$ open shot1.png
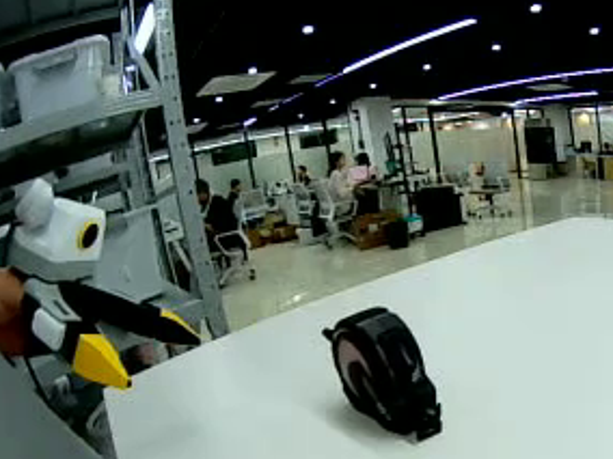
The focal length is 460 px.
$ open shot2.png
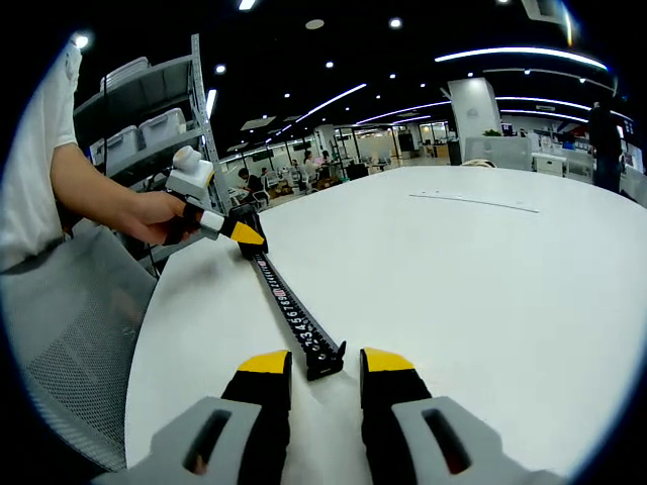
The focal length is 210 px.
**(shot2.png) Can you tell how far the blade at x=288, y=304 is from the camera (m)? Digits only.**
0.18

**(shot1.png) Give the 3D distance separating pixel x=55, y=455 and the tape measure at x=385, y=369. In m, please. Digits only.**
0.27

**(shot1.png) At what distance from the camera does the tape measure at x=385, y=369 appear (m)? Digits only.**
0.31

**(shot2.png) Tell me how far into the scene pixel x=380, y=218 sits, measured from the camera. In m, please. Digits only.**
0.36

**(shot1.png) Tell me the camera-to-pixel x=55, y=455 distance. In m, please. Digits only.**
0.29

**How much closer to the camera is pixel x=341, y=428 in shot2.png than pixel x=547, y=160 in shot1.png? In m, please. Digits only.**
5.07

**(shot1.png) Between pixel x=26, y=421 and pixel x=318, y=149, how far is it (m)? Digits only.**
6.03

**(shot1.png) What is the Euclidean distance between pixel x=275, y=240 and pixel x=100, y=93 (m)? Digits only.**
4.96

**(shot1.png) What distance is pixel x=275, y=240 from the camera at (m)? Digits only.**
6.03

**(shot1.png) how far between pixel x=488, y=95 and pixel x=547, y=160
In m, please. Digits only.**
1.15

